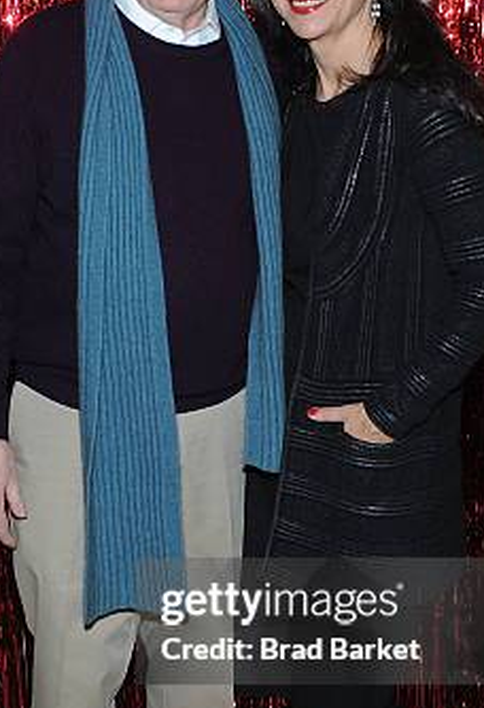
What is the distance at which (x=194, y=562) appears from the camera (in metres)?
1.95

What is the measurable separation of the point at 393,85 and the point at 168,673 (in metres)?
0.85

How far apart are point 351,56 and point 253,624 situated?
0.78 metres

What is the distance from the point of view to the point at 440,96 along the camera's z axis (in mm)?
1681

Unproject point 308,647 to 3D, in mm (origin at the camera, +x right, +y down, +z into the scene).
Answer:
(87, 381, 1870)

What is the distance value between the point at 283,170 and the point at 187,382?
294 mm

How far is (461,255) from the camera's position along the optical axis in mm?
1688

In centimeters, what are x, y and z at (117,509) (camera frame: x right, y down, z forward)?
(-16, 19, 180)

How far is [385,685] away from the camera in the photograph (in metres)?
1.87

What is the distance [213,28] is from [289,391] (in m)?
0.47

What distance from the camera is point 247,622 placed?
78.7 inches

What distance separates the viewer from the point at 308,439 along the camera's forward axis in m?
1.79

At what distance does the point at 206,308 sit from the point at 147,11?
37cm

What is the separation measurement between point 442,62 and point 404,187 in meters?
0.15

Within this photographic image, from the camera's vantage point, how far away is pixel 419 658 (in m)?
2.31

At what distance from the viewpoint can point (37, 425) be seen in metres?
1.83

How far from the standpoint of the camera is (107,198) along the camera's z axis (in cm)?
171

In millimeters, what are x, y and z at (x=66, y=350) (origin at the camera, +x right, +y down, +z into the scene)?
(-219, -4, 1808)
